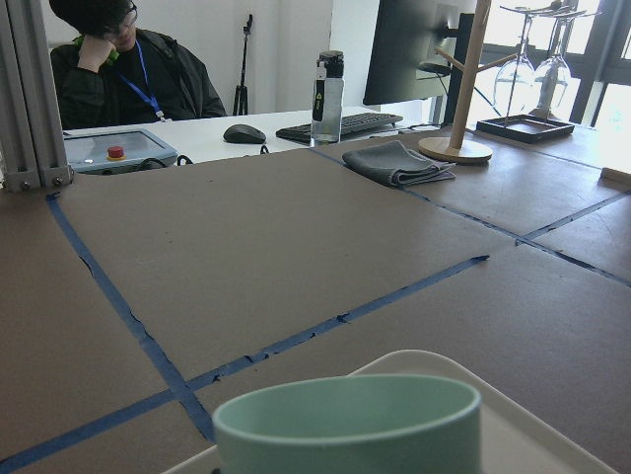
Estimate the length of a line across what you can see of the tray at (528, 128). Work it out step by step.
True span ~ 19.1 cm
Edge pixels: (479, 120), (564, 135)
Apparent span = sqrt((564 - 479)**2 + (135 - 120)**2) = 86 px
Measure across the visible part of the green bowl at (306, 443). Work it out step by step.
True span ~ 8.8 cm
Edge pixels: (214, 424), (478, 424)
Apparent span = 478 - 214 = 264 px
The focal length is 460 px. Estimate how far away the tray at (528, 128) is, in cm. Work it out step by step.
Distance = focal length * true span / apparent span = 460 * 19.1 / 86 = 102.2 cm
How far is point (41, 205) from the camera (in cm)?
49.9
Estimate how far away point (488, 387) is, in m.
0.274
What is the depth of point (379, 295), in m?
0.384
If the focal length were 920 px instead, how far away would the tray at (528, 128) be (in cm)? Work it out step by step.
Distance = focal length * true span / apparent span = 920 * 19.1 / 86 = 204.3 cm
